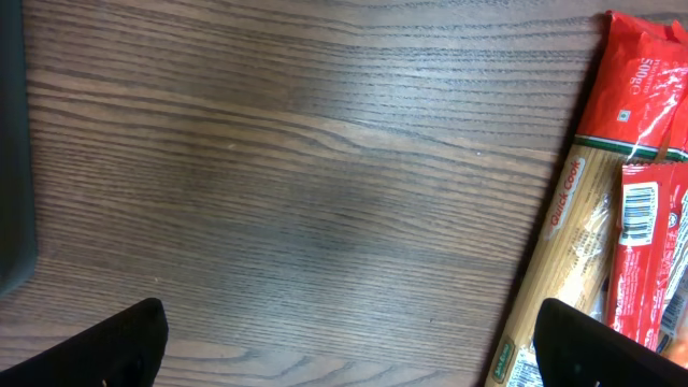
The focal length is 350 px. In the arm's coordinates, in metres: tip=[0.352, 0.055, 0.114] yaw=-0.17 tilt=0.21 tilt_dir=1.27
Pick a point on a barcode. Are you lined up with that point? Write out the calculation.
Barcode: at (639, 209)
Where the gripper would land: (338, 201)
Error right in the image ~ 0.151 m
Error up in the image ~ 0.008 m (as if seen from straight overhead; perspective puts the point's pixel below the landing spot)
Image right, in the arm's axes = (cos(yaw), sin(yaw)) = (cos(-0.17), sin(-0.17)) = (0.986, -0.169)
Image up, in the arm's axes = (-sin(yaw), cos(yaw)) = (0.169, 0.986)
Move = error right * image right + error up * image up = 0.151 * (0.986, -0.169) + 0.008 * (0.169, 0.986) = (0.150, -0.018) m
Goal = tip + move = (0.352, 0.055) + (0.150, -0.018) = (0.502, 0.037) m
Length of the move = sqrt(0.150**2 + (-0.018)**2) = 0.151 m
Lined up (within 0.02 m)? 0.151 >= 0.02, so no
